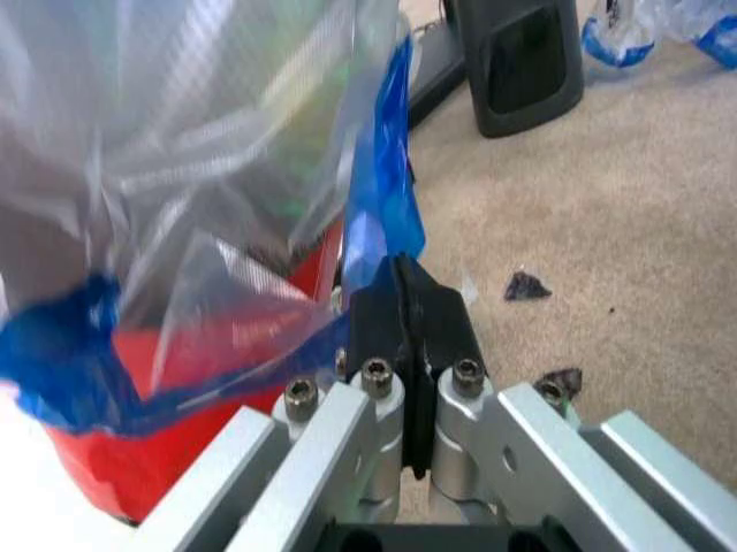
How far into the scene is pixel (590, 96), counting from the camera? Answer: I'd say 76.3 cm.
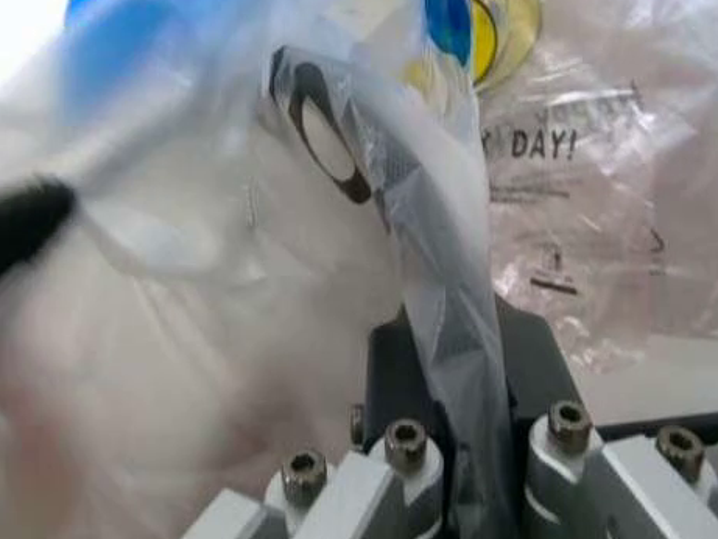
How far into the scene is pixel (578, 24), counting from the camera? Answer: I'd say 28.7 cm.
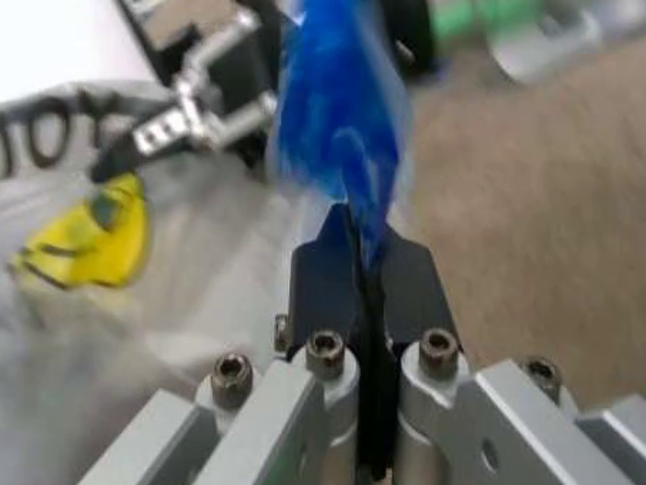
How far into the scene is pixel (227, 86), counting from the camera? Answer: I'd say 23.4 cm.
